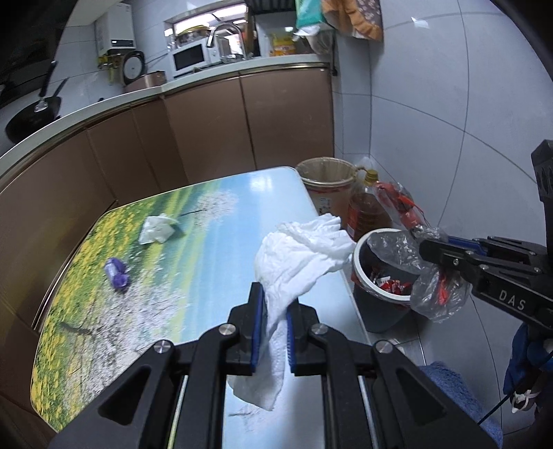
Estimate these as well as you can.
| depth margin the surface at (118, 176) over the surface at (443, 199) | 22.3 centimeters |
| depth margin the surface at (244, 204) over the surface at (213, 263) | 10.2 centimeters |
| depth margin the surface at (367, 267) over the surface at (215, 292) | 34.8 centimeters |
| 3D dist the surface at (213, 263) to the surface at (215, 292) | 5.2 centimeters |
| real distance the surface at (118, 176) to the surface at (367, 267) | 95.6 centimeters |
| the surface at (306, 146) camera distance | 110.0 centimeters |
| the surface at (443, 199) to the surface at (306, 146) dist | 82.6 centimeters |
